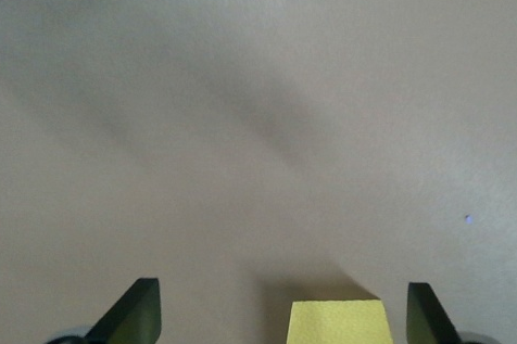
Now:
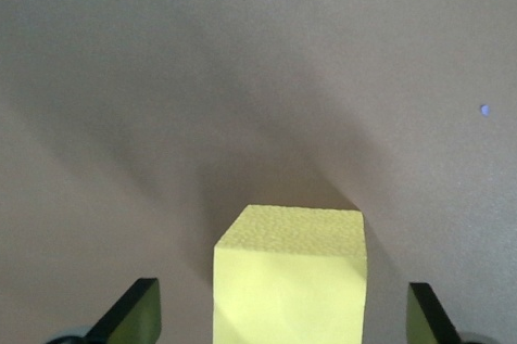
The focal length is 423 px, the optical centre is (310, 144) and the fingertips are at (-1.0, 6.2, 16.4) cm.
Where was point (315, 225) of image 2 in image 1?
[350, 321]
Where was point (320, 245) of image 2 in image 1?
out of view
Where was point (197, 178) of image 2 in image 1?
[252, 279]
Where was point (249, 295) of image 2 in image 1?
out of view
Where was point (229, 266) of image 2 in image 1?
out of view
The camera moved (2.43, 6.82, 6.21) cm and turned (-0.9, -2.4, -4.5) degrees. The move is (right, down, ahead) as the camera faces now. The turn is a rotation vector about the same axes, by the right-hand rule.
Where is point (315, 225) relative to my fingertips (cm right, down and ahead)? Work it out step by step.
Same point in image 1: (350, 321)
Lens distortion: small
With the camera's turn undone = (350, 321) rotated by (0.9, 2.4, 4.5) degrees = (354, 317)
Shift in y = 317 - 225 = 92 px
Pixels from centre = 317 - 144 = 173 px
Depth = (focal length * move down - pixels from centre * move ahead) / shift = (423 * 6.82 - 173 * 6.21) / 92 = (2884.86 - 1074.33) / 92 = 1810.53 / 92 = 19.7 cm
Right of the camera = (x - centre x) * depth / focal length = (315 - 310) * 19.7 / 423 = 0.2 cm
Down from the camera = (y - centre y) * depth / focal length = (225 - 144) * 19.7 / 423 = 3.8 cm
Offset = (right, down, depth) - fingertips = (0.2, 3.8, 19.7) - (-1.0, 6.2, 16.4) = (1.2, -2.4, 3.3) cm
Between the fingers? no
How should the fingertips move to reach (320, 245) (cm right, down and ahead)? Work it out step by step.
Same point in image 1: out of view, so can't triangulate
Estimated depth ≈ 16.8 cm
Right of the camera = (x - centre x) * depth / focal length = (320 - 310) * 16.8 / 423 = 0.4 cm
Down from the camera = (y - centre y) * depth / focal length = (245 - 144) * 16.8 / 423 = 4.0 cm
Offset = (right, down, depth) - fingertips = (0.4, 4.0, 16.8) - (-1.0, 6.2, 16.4) = (1.4, -2.2, 0.4) cm
Between the fingers? no
